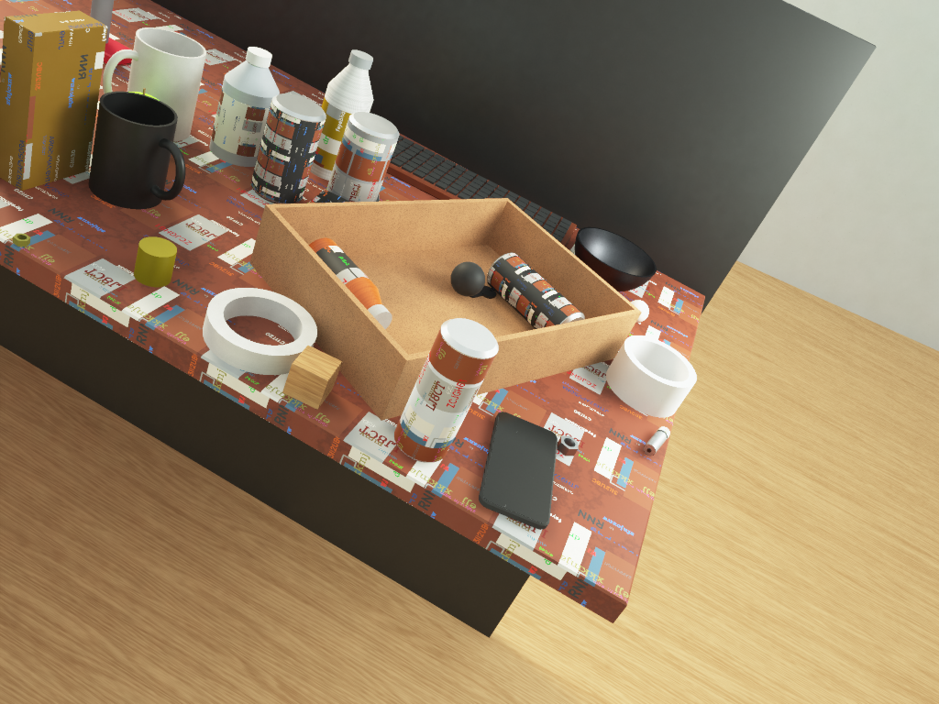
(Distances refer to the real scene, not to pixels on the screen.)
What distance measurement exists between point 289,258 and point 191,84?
1.104 ft

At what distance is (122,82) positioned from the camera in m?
1.131

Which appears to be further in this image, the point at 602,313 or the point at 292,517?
the point at 292,517

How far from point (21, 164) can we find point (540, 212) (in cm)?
72.8

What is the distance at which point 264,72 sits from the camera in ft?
3.346

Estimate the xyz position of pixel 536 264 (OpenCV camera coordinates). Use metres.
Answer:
(0.090, -0.118, 1.095)

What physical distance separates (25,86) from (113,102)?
104 mm

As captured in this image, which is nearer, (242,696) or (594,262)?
(594,262)

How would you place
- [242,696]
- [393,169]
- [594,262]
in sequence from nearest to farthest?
[594,262], [393,169], [242,696]

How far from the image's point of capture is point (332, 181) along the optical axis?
105.5 centimetres

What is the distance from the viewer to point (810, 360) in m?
3.707

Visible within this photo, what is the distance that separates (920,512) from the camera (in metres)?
2.989

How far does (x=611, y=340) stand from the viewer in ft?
3.261

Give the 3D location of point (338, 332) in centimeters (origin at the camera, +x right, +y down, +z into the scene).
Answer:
(-12.8, -1.9, 80.0)

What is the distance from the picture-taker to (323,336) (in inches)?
32.29

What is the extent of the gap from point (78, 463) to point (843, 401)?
299.4cm

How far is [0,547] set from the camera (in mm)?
1556

